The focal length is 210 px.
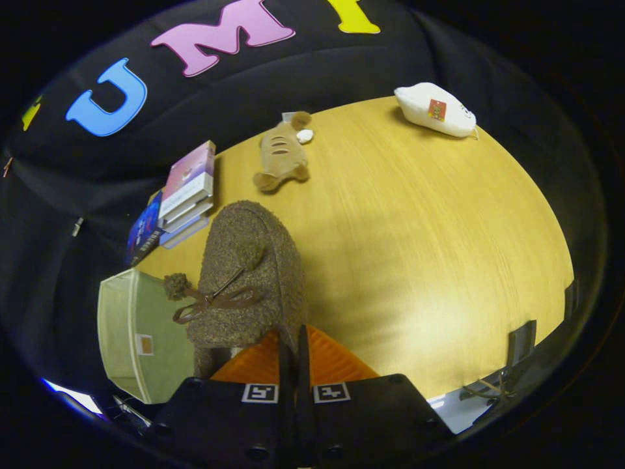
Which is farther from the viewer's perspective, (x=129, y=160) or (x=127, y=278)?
(x=129, y=160)

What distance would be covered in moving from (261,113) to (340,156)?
381 millimetres

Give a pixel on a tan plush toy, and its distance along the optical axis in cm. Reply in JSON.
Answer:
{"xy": [281, 156], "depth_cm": 41.6}

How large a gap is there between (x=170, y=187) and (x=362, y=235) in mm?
500

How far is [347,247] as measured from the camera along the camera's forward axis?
337 millimetres

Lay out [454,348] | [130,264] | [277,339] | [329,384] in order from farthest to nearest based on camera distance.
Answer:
[130,264]
[454,348]
[277,339]
[329,384]

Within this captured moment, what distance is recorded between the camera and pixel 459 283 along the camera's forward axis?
0.806ft

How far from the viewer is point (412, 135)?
40.3 centimetres

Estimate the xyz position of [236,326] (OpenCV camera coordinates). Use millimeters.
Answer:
(-45, 64, 112)

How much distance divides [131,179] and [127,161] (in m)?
0.131

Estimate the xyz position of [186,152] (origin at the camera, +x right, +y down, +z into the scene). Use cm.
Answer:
(-46.6, -36.1, 65.0)

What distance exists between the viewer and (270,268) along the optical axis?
0.140m

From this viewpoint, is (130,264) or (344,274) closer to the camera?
(344,274)

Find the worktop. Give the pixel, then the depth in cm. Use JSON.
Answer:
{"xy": [428, 247], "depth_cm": 28.8}

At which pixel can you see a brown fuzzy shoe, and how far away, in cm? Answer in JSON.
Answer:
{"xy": [249, 280], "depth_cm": 13.5}

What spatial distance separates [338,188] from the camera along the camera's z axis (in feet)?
1.310

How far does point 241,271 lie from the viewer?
0.138 m

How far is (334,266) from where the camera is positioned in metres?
0.331

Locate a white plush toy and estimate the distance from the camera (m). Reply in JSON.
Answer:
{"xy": [435, 109], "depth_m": 0.297}

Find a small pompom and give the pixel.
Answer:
[176, 285]

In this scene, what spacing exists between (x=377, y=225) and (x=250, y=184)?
330 mm

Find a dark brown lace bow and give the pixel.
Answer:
(212, 303)

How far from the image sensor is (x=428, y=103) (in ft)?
0.988
